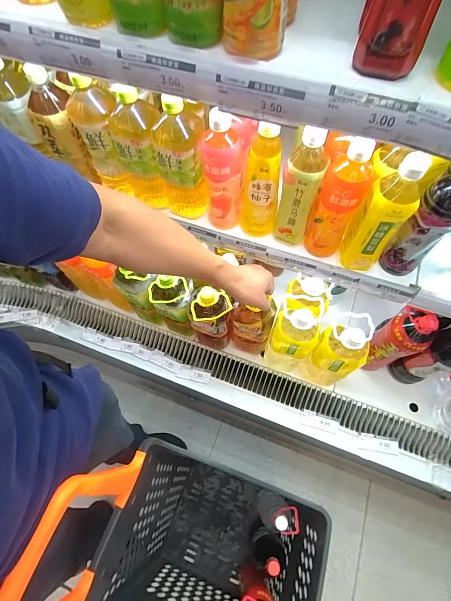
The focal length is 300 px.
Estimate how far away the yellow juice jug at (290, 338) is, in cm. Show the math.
Opposite edges: (305, 296), (282, 372)
Physical size ≈ 20.2 cm
Size in pixels = √((305 - 282)² + (372 - 296)²) = 79 px
Depth = focal length × physical size / size in pixels = 300 × 20.2 / 79 = 76.7 cm
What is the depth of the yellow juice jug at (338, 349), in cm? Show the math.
Opposite edges: (366, 313), (319, 386)
Physical size ≈ 21.6 cm
Size in pixels = √((366 - 319)² + (386 - 313)²) = 87 px
Depth = focal length × physical size / size in pixels = 300 × 21.6 / 87 = 74.5 cm
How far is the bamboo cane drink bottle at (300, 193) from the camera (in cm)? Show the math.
Opposite edges: (318, 127), (280, 241)
Physical size ≈ 20.1 cm
Size in pixels = √((318 - 280)² + (241 - 127)²) = 120 px
Depth = focal length × physical size / size in pixels = 300 × 20.1 / 120 = 50.2 cm
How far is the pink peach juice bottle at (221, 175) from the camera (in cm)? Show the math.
Opposite edges: (221, 111), (221, 229)
Physical size ≈ 20.8 cm
Size in pixels = 229 - 111 = 118 px
Depth = focal length × physical size / size in pixels = 300 × 20.8 / 118 = 52.9 cm
